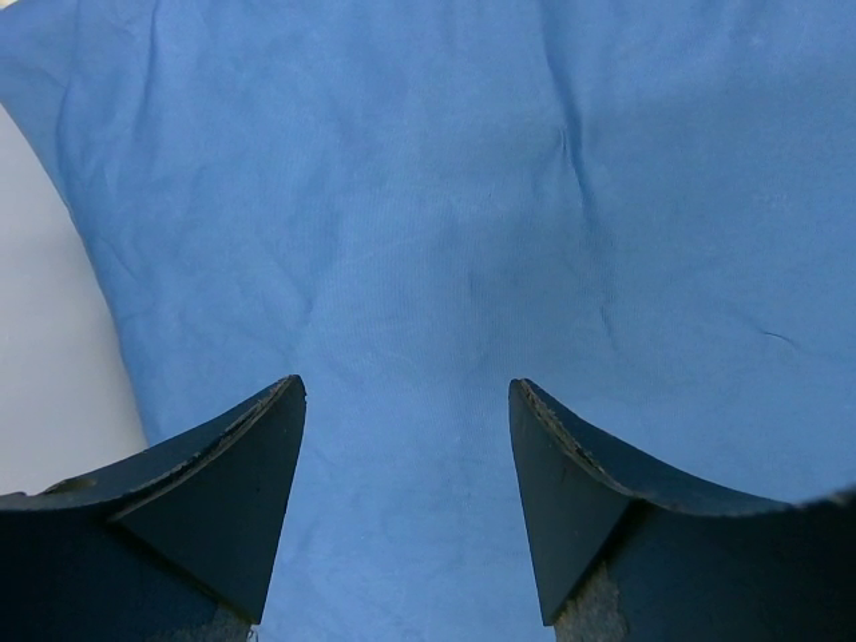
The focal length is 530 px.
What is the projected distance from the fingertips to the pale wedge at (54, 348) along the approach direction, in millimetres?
128 millimetres in the pointing direction.
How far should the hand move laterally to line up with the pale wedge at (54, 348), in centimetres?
Looks like 25.0 centimetres to the left.
